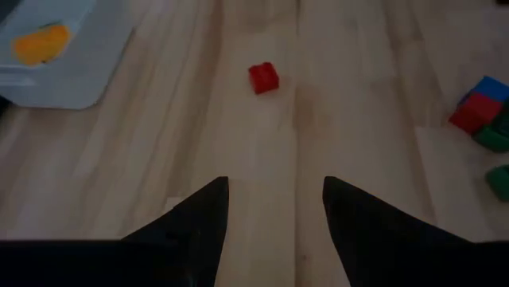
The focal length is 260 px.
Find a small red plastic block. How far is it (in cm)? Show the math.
Location: (263, 77)
Edges: (250, 82), (277, 73)
Size in the image = sqrt((277 - 250)**2 + (82 - 73)**2) = 28 px
Physical size ~ 3.6 cm
Depth = focal length * physical size / size in the image = 260 * 3.6 / 28 = 33.4 cm
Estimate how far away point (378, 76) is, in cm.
34.5
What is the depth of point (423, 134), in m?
0.299
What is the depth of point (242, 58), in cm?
37.2
